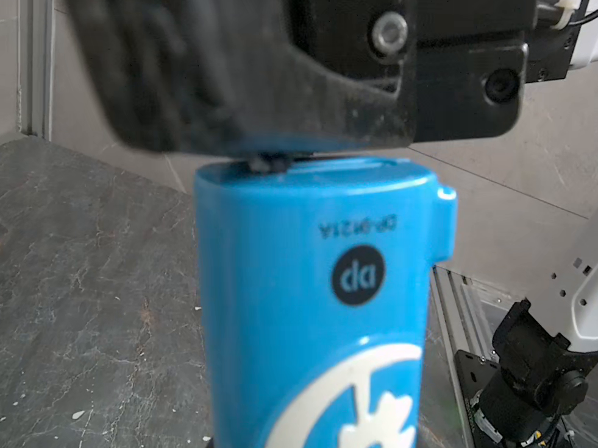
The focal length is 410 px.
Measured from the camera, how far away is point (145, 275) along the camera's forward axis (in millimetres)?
502

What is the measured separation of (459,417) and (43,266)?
0.496m

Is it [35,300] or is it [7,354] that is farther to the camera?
[35,300]

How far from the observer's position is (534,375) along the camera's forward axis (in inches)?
15.07

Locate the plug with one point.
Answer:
(262, 165)

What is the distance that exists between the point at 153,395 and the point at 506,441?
1.192ft

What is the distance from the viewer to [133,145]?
0.043m

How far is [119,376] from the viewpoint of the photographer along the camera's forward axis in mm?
383

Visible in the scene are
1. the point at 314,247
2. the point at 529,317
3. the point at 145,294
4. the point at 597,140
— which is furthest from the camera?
the point at 597,140

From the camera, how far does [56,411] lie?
34.0 cm

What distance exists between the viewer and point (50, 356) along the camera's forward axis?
0.378 m

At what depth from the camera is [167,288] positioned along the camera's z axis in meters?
0.496

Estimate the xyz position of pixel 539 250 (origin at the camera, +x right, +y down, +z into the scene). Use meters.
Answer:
(0.433, 0.044, 0.718)

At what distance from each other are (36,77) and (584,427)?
938 millimetres

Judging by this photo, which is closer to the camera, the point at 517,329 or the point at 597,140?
the point at 517,329

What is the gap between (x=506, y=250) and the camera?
0.727 metres

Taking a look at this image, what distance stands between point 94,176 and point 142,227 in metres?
0.141

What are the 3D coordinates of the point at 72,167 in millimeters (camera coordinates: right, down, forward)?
(-351, -83, 653)
